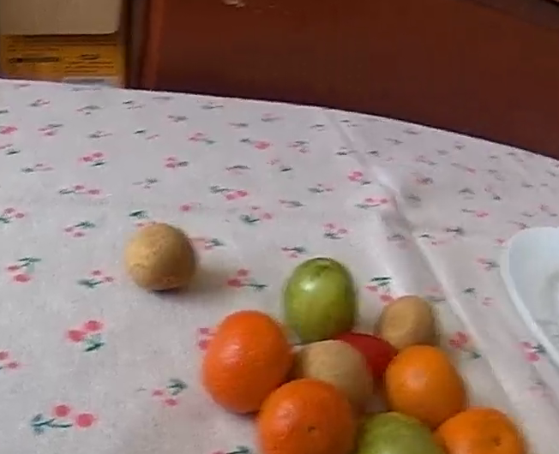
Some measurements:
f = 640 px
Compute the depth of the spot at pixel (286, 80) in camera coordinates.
approx. 494 mm
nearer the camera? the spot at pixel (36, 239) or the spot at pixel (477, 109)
the spot at pixel (36, 239)
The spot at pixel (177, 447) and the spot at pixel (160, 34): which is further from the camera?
the spot at pixel (160, 34)
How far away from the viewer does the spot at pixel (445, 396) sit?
approx. 200 mm
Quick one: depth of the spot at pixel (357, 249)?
approx. 320 mm
